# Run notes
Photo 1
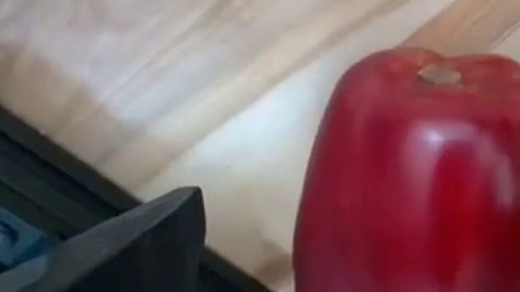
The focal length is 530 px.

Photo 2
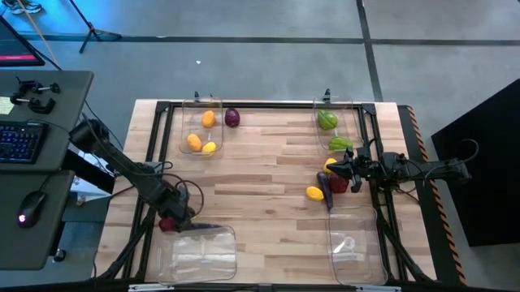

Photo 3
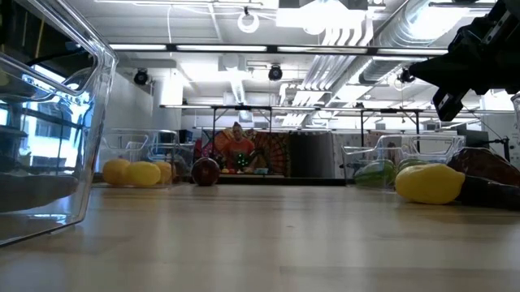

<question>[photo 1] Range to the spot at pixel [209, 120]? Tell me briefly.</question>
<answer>Looks like 156 mm.</answer>
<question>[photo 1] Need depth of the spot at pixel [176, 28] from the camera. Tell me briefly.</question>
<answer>That's 140 mm.</answer>
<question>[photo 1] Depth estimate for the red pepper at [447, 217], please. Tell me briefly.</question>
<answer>Looks like 95 mm.</answer>
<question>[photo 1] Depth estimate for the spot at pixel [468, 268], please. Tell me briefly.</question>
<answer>96 mm or so.</answer>
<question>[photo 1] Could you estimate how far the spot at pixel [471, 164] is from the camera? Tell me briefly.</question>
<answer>Roughly 93 mm.</answer>
